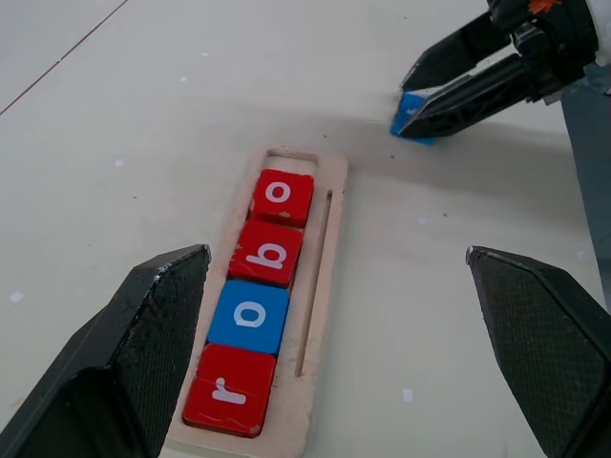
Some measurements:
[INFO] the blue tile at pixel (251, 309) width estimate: 31 mm
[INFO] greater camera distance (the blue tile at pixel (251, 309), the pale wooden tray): the blue tile
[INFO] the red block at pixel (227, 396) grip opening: 31 mm
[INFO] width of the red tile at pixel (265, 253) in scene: 30 mm
